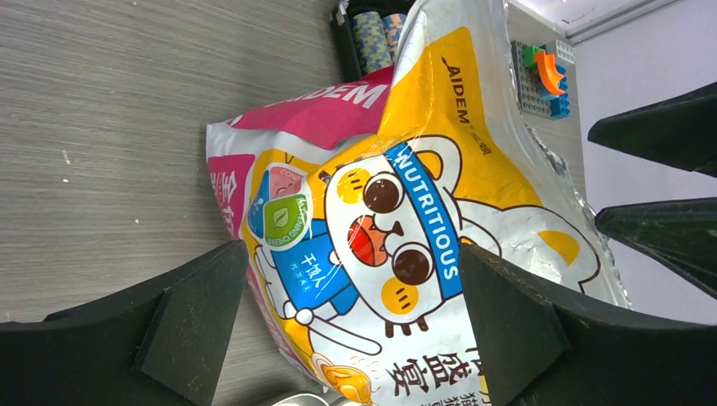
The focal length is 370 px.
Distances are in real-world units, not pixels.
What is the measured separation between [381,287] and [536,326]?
14.7 cm

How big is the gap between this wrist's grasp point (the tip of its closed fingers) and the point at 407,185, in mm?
85

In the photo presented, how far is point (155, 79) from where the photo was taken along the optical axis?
0.31 m

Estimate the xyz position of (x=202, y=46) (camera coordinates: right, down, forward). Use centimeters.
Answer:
(-14.6, -14.7, 34.0)

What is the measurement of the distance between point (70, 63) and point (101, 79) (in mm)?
22

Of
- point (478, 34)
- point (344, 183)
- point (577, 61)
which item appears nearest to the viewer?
point (478, 34)

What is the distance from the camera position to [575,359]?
7.1 cm

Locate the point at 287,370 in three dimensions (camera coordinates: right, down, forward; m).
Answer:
(-0.069, 0.162, 0.356)

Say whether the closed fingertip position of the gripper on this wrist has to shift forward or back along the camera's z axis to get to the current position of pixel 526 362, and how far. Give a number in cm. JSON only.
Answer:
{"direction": "back", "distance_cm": 5.9}

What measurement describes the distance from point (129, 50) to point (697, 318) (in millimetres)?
918

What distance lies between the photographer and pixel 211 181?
12.46 inches

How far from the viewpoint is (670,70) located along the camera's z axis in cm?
68.5

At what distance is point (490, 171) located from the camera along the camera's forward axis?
210 mm

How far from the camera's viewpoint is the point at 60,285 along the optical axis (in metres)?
0.26

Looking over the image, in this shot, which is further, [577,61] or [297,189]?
[577,61]

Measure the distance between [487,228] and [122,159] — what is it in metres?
0.28

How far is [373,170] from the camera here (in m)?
0.22

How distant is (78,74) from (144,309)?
29.4cm

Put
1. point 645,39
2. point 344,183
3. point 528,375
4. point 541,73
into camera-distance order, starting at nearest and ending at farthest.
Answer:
point 528,375
point 344,183
point 541,73
point 645,39

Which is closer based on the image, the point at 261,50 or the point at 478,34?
the point at 478,34

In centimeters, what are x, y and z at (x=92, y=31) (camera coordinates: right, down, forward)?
(-21.4, -13.9, 29.0)

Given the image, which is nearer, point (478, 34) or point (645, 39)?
point (478, 34)

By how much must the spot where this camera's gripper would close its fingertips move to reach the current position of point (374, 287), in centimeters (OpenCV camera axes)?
(1.4, 3.4, 7.9)

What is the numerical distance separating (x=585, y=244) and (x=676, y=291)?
668mm

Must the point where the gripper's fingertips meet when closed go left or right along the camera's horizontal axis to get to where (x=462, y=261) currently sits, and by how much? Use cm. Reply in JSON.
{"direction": "right", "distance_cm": 4.5}

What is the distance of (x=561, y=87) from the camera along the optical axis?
0.69 m

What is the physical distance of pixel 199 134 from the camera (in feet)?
1.08
